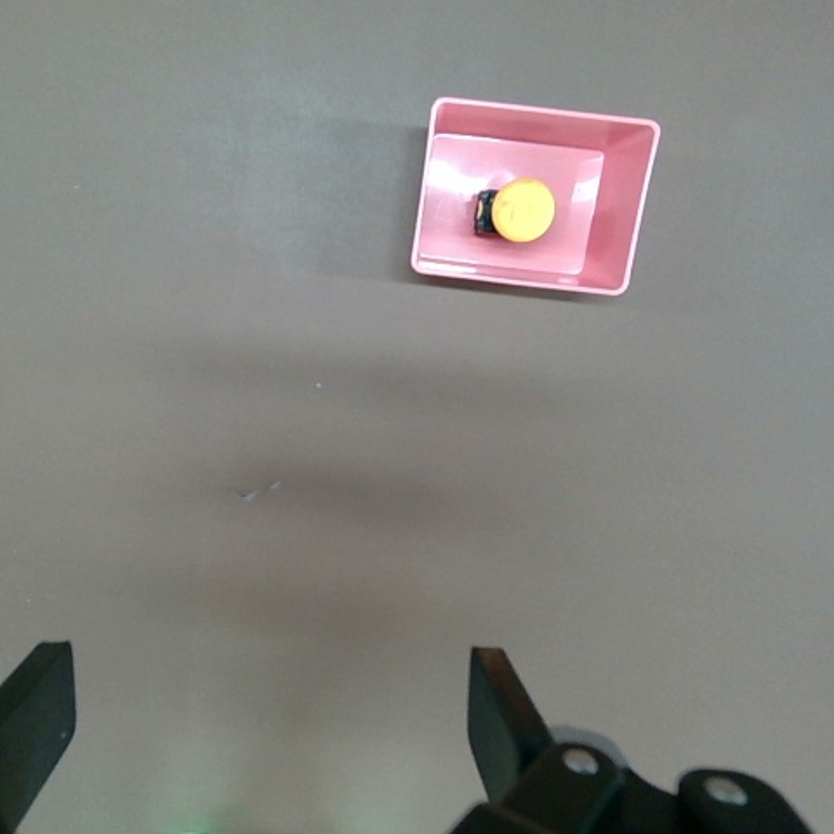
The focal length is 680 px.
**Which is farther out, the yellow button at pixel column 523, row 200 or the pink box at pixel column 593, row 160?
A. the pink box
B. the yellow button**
A

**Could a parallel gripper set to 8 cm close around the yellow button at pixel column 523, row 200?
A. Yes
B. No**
A

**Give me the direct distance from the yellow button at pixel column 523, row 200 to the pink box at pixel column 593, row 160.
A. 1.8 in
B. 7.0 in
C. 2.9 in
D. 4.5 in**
D

